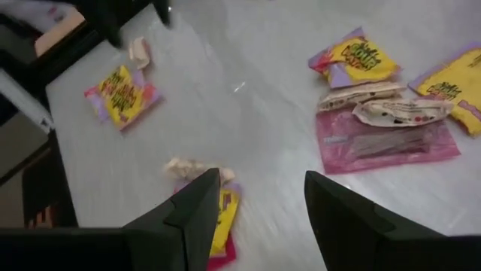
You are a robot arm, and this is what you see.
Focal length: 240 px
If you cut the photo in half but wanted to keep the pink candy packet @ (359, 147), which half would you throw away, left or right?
left

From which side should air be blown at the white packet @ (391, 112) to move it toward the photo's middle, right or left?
right

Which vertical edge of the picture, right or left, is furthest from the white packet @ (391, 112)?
left

